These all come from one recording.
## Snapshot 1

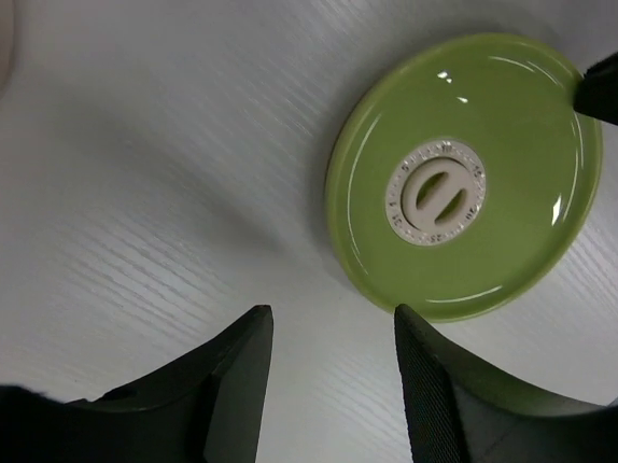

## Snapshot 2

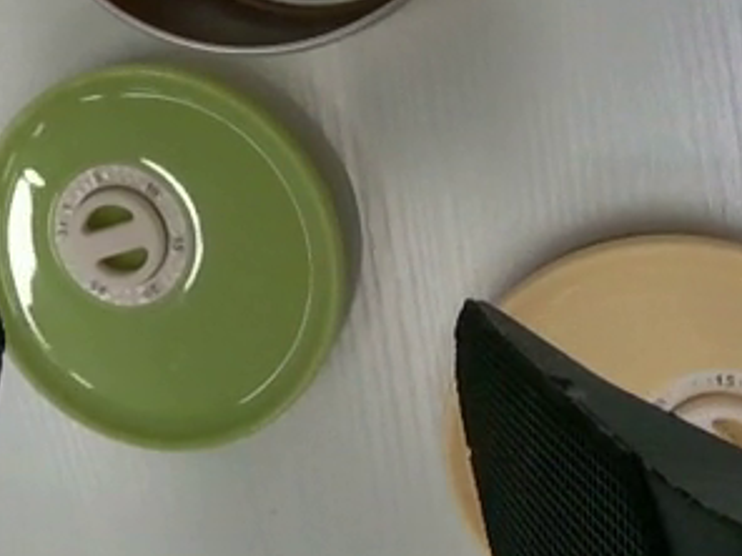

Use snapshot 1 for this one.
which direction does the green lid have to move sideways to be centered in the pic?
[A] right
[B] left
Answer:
[B] left
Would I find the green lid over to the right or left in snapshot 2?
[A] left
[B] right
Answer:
[A] left
